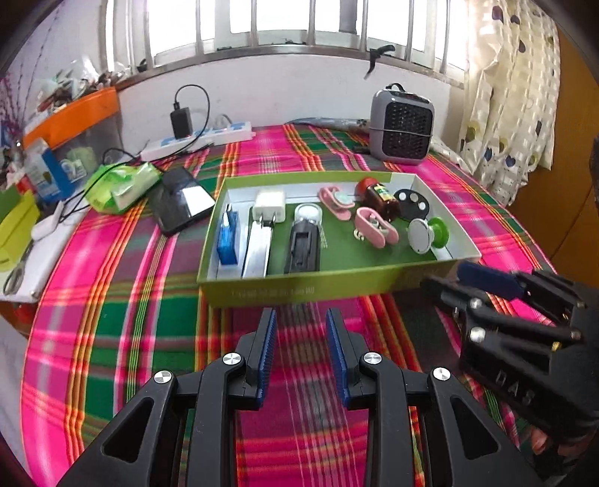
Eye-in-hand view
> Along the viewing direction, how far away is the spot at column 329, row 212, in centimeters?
about 25.2 cm
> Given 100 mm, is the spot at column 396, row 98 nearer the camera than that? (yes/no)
no
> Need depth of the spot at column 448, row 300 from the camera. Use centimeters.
about 10.8 cm
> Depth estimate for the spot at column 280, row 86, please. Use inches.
about 18.1 in
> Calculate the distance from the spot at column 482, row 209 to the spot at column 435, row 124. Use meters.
about 0.461 m
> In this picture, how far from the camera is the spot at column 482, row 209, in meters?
about 0.281 m
